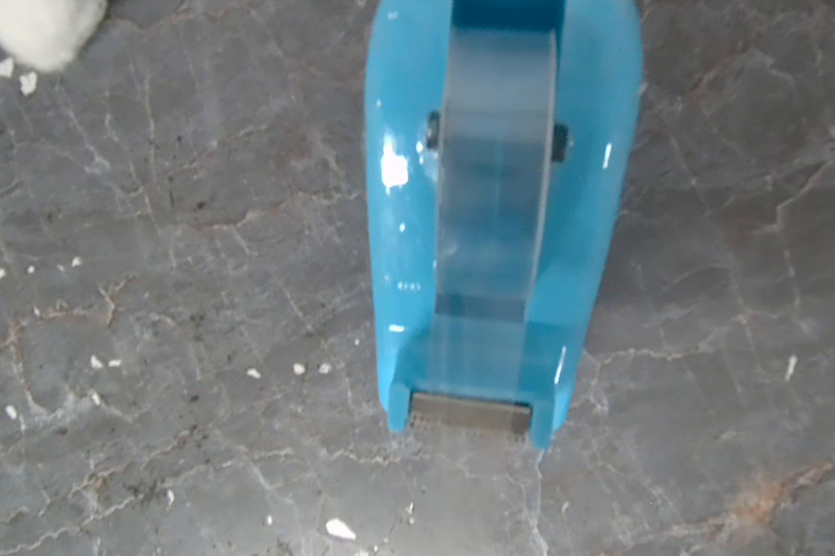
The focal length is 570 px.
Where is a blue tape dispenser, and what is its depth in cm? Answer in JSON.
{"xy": [545, 126], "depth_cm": 9.9}
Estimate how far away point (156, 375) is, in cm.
16.4
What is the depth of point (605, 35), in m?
0.106
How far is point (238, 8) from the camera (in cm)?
14.8
